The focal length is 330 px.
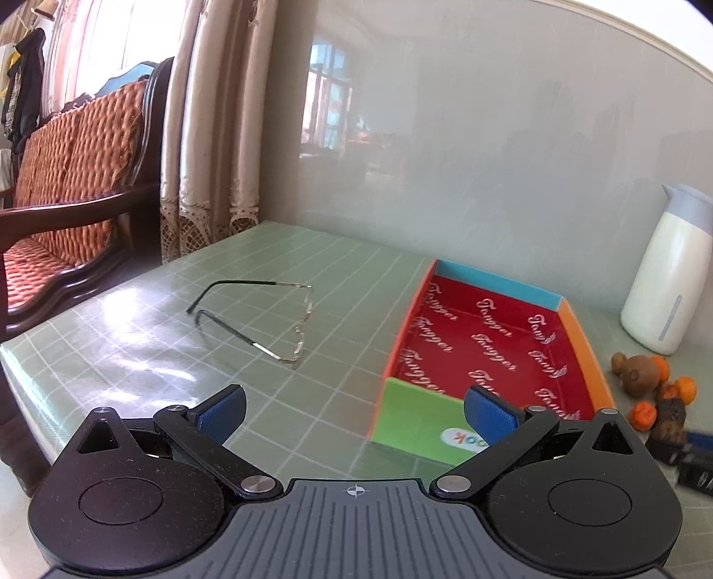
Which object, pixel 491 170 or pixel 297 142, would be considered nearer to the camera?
pixel 491 170

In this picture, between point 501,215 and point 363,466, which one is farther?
point 501,215

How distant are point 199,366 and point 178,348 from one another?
0.033 metres

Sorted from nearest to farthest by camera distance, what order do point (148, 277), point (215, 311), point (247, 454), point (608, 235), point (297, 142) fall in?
point (247, 454) → point (215, 311) → point (148, 277) → point (608, 235) → point (297, 142)

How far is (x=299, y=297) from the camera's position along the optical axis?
0.377 metres

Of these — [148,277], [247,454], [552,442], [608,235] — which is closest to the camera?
[552,442]

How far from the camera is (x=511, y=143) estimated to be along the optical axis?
471 mm

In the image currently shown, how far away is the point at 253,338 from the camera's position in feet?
0.966

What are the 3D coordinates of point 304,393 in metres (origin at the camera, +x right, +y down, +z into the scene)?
(-0.039, 0.064, 0.245)

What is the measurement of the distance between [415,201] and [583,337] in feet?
1.320

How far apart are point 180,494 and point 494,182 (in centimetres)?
59.1

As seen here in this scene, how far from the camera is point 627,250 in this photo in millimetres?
446

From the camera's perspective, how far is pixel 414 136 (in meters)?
0.531

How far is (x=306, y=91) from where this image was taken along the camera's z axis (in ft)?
1.848

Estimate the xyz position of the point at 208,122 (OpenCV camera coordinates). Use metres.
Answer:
(-0.280, -0.353, 0.517)

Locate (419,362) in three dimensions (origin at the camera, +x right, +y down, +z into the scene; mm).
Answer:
(58, 49, 296)

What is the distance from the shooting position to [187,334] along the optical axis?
282 millimetres

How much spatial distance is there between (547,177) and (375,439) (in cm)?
51.0

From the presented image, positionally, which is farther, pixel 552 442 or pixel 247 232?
pixel 247 232

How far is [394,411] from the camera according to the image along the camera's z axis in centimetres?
19.0

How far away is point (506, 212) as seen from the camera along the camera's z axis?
52.2 cm

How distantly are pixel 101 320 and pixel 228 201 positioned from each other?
1.428 feet

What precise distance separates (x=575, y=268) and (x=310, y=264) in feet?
1.515
